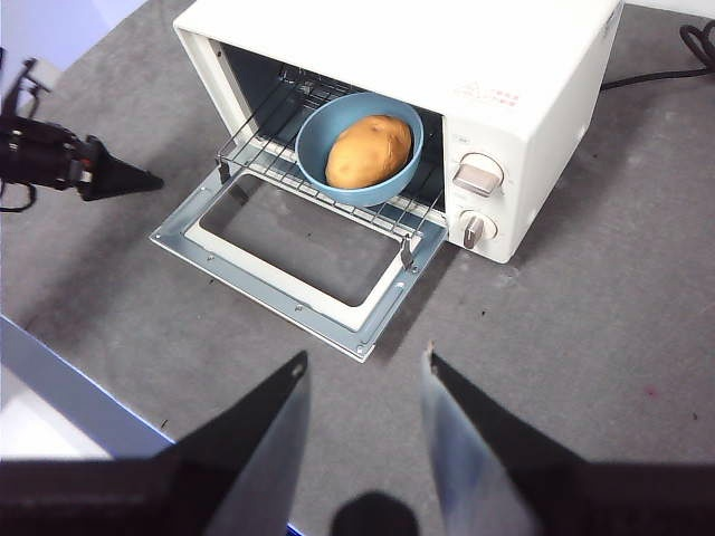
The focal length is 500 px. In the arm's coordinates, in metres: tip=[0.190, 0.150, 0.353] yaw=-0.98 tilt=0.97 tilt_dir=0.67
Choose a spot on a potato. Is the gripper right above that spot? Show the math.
Potato: pixel (369, 151)
Where the gripper would land: (404, 532)
Offset right in the image ≈ -0.018 m
Offset up in the image ≈ 0.283 m
Image right, in the arm's axes = (cos(yaw), sin(yaw)) = (cos(-0.98), sin(-0.98)) = (0.557, -0.830)
Image up, in the arm's axes = (-sin(yaw), cos(yaw)) = (0.830, 0.557)
Move = offset right · image right + offset up · image up = -0.018 · (0.557, -0.830) + 0.283 · (0.830, 0.557) = (0.225, 0.173) m
New position = tip + move = (0.190, 0.150) + (0.225, 0.173) = (0.415, 0.323) m
Length of the move = √(0.225² + 0.173²) = 0.284 m
Lined up (within 0.02 m)? 0.284 ≥ 0.02, so no
